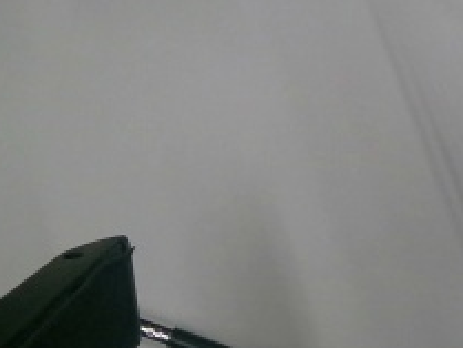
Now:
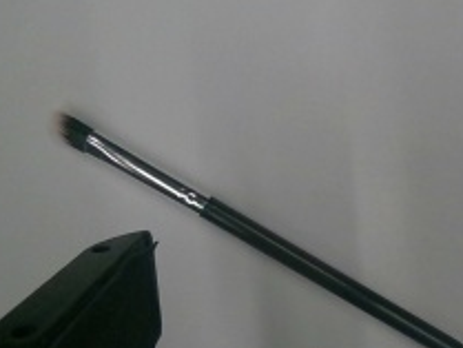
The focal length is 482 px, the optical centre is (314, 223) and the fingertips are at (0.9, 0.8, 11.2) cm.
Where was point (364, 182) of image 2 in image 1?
[308, 288]
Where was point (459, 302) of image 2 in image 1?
out of view
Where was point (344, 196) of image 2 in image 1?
[293, 303]
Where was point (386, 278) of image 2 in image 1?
out of view
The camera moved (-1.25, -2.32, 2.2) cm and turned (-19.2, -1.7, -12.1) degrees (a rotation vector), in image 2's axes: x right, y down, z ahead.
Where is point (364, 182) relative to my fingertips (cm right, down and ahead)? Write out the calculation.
Same point in image 1: (308, 288)
Lens distortion: small
With the camera's turn undone = (308, 288) rotated by (19.2, 1.7, 12.1) degrees = (326, 125)
Shift in y = 125 - 182 = -57 px
Pixels from centre = 125 - 223 = -98 px
Depth = (focal length × move down - pixels from centre × move ahead) / shift = (482 × (-2.32) - (-98) × 2.2) / (-57) = (-1118.24 - (-215.6)) / (-57) = -902.64 / (-57) = 15.8 cm
Right of the camera = (x - centre x) × depth / focal length = (364 - 314) × 15.8 / 482 = 1.6 cm
Down from the camera = (y - centre y) × depth / focal length = (182 - 223) × 15.8 / 482 = -1.3 cm
Offset = (right, down, depth) - fingertips = (1.6, -1.3, 15.8) - (0.9, 0.8, 11.2) = (0.7, -2.1, 4.6) cm
Between the fingers? no
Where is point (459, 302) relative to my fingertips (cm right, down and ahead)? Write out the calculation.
Same point in image 1: out of view, so can't triangulate
Depth ≈ 16.8 cm
Right of the camera = (x - centre x) × depth / focal length = (459 - 314) × 16.8 / 482 = 5.1 cm
Down from the camera = (y - centre y) × depth / focal length = (302 - 223) × 16.8 / 482 = 2.8 cm
Offset = (right, down, depth) - fingertips = (5.1, 2.8, 16.8) - (0.9, 0.8, 11.2) = (4.2, 2.0, 5.6) cm
Between the fingers? no
